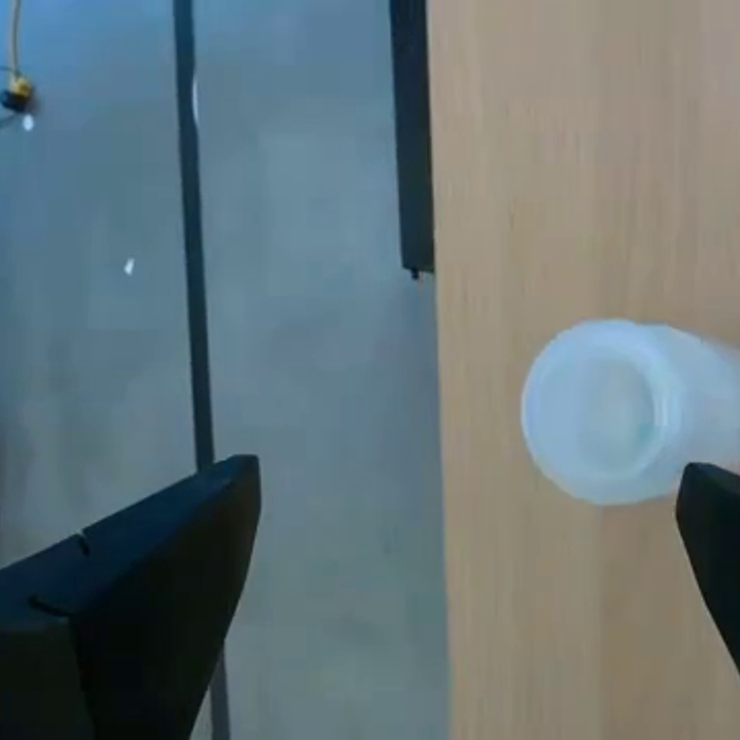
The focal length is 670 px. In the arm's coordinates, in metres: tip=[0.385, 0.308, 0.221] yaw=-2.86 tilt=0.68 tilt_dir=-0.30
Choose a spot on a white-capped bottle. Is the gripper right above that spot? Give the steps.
White-capped bottle: pixel (646, 414)
Going straight down, the gripper lands at: (521, 478)
Error right in the picture ~ 0.024 m
Error up in the picture ~ 0.013 m
Picture right, in the arm's axes = (cos(yaw), sin(yaw)) = (cos(-2.86), sin(-2.86)) = (-0.961, -0.278)
Picture up, in the arm's axes = (-sin(yaw), cos(yaw)) = (0.278, -0.961)
Move = error right * picture right + error up * picture up = 0.024 * (-0.961, -0.278) + 0.013 * (0.278, -0.961) = (-0.019, -0.019) m
Target = tip + move = (0.385, 0.308) + (-0.019, -0.019) = (0.366, 0.289) m
Length of the move = sqrt((-0.019)**2 + (-0.019)**2) = 0.027 m
Lined up (within 0.02 m)? 0.027 >= 0.02, so no
